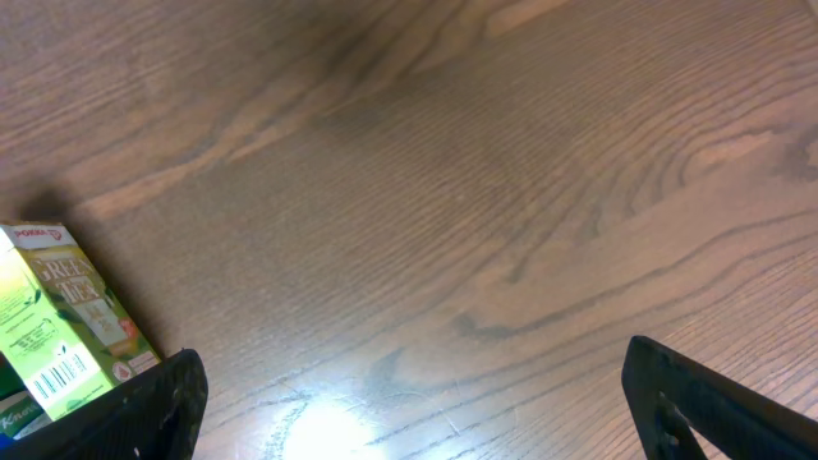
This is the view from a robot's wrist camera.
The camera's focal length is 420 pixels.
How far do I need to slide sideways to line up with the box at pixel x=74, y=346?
left: 7.5 inches

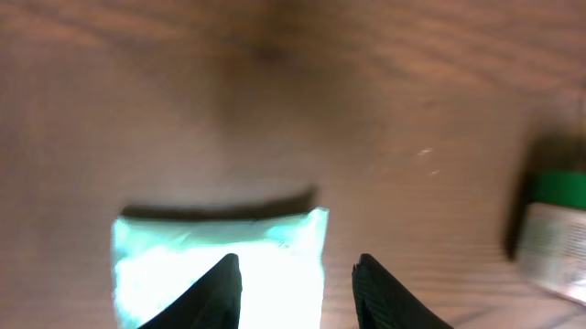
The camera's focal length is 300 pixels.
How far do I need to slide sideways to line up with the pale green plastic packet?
left: 2.9 inches

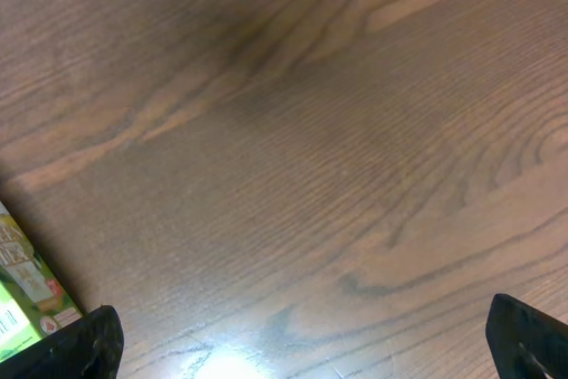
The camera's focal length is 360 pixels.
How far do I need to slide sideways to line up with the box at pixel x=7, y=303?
left: 7.5 inches

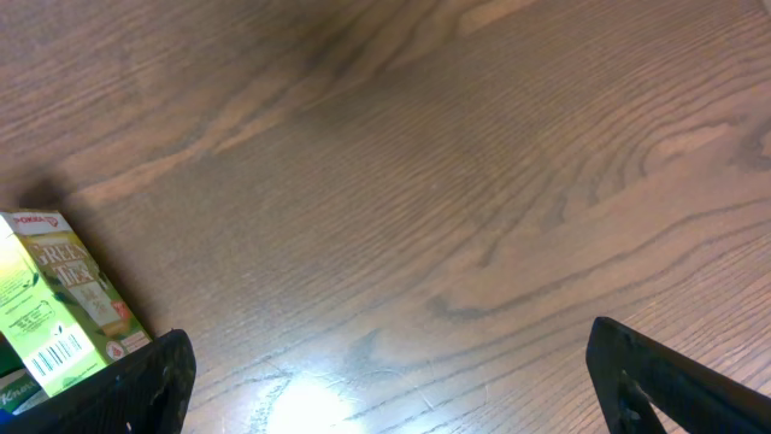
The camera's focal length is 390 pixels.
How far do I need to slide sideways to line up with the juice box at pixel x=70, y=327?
left: 7.5 inches

